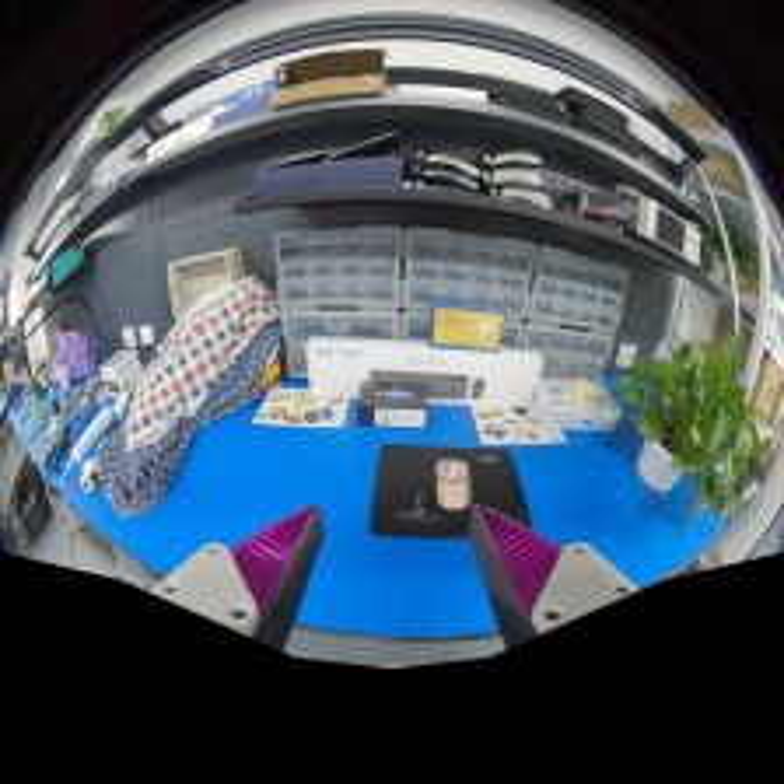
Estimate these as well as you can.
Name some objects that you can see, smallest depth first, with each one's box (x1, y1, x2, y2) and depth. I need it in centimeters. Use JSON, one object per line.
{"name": "dark blue box", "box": [256, 158, 402, 196], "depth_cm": 45.3}
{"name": "black mouse pad", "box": [371, 444, 532, 539], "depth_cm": 49.8}
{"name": "pink computer mouse", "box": [434, 458, 472, 511], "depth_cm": 51.0}
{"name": "patterned fabric cloth", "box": [126, 276, 276, 448], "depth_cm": 59.1}
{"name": "yellow box", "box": [430, 304, 504, 350], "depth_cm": 61.4}
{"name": "small black box", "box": [357, 382, 427, 427], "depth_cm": 62.7}
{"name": "sticker sheet", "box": [472, 406, 567, 444], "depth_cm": 65.6}
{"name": "white keyboard box", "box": [304, 336, 542, 406], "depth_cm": 68.5}
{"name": "sticker sheet", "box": [252, 388, 346, 427], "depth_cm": 69.2}

